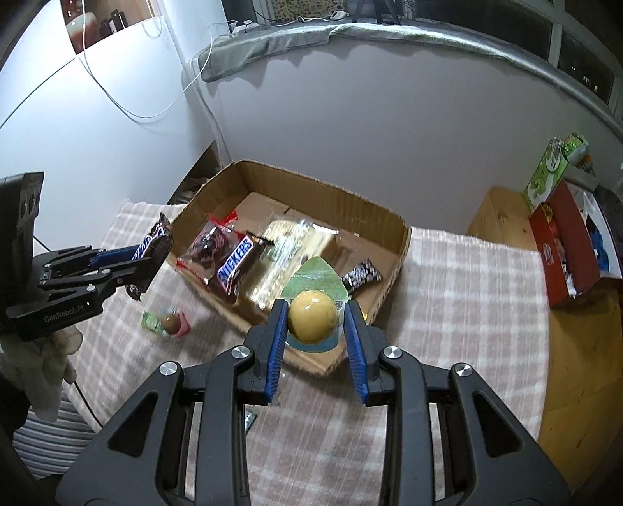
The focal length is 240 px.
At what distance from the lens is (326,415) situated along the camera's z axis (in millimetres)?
192

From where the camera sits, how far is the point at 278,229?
27.5cm

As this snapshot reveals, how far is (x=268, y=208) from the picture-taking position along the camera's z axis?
1.108ft

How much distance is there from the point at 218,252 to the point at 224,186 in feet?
0.412

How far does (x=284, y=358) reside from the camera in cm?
17.2

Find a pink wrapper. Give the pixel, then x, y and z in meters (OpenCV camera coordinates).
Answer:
(183, 324), at (-0.164, 0.099, 0.262)

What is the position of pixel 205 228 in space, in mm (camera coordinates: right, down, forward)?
(-117, -19, 242)

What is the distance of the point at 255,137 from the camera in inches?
28.72

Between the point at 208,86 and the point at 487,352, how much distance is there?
88.9 centimetres

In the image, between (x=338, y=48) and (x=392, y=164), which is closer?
(x=338, y=48)

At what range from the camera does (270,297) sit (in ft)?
0.747

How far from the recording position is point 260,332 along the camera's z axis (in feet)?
0.309

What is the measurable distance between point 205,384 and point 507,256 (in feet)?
1.141

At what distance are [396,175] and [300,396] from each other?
696 millimetres

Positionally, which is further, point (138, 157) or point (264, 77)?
point (264, 77)

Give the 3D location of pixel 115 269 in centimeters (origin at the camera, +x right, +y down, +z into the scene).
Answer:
(-15.3, 1.8, 13.9)

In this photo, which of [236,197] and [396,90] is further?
[396,90]

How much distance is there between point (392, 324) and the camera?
23.3cm

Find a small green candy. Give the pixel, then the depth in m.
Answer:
(152, 321), 0.267 m
